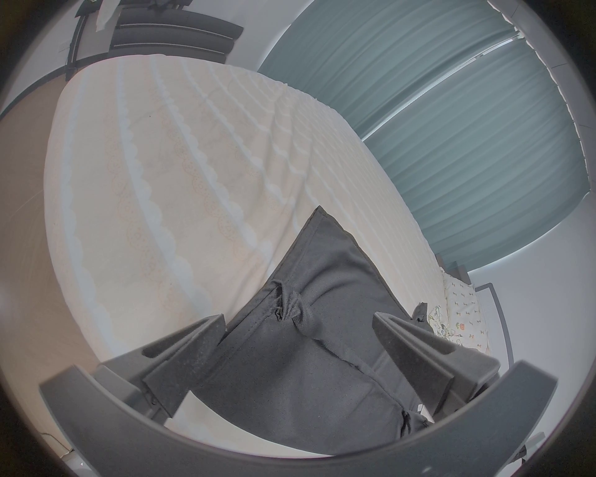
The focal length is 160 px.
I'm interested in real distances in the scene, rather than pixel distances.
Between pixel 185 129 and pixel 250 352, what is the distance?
0.876 feet

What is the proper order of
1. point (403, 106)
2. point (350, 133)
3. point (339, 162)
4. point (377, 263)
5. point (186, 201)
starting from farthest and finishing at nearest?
1. point (403, 106)
2. point (350, 133)
3. point (339, 162)
4. point (377, 263)
5. point (186, 201)

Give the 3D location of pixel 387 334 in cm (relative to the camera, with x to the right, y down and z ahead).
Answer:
(4.5, 4.7, 6.6)

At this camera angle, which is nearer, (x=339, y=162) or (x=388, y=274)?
(x=388, y=274)

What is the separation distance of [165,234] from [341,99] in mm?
1753

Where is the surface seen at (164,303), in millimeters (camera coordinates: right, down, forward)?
(-100, 49, 95)

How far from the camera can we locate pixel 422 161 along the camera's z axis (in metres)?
1.108

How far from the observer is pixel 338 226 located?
26.6 cm

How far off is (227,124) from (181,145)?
101 millimetres

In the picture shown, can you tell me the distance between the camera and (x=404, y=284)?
397 millimetres

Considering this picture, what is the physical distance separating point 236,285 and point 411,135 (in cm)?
166.6

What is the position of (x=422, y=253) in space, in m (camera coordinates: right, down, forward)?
(0.737, 0.087, 0.793)

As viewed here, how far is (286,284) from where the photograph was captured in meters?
0.161

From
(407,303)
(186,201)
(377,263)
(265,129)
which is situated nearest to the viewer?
(186,201)

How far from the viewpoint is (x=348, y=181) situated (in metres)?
0.423

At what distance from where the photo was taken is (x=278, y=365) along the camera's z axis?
4.68 inches

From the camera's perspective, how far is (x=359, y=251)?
284mm

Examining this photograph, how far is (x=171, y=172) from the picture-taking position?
0.135m

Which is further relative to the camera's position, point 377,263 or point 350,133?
point 350,133

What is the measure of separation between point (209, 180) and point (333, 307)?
0.212 meters

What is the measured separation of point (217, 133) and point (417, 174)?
1.615 m

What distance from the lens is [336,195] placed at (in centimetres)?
33.6

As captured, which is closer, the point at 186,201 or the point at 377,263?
the point at 186,201
